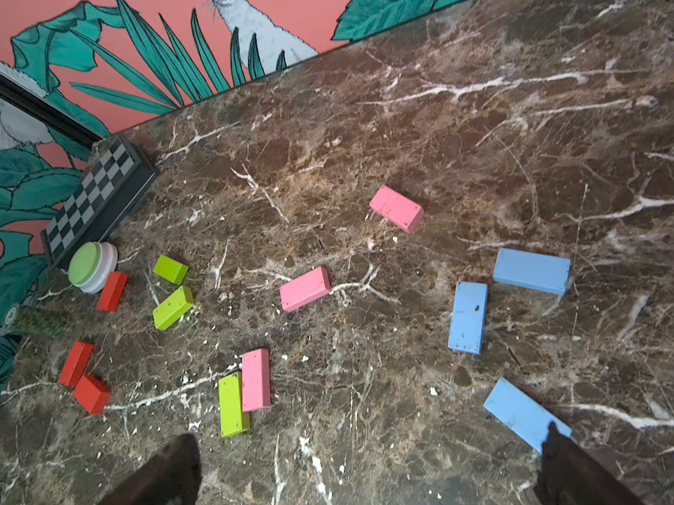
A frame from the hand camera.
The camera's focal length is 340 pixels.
Prompt: In the photo, does the lime green block at column 236, row 420 lie right or left of the light blue building block at column 538, row 272?
Response: left

Prompt: If we drive the gripper forward 0.4 m, do the fingertips go past the point where they'd be even with the lime green block at column 236, row 420? Yes or no?
Response: yes

Prompt: Answer up or down. In the frame, which way is the lime green block at column 236, row 420 from the light blue building block at column 538, row 272?
Response: down

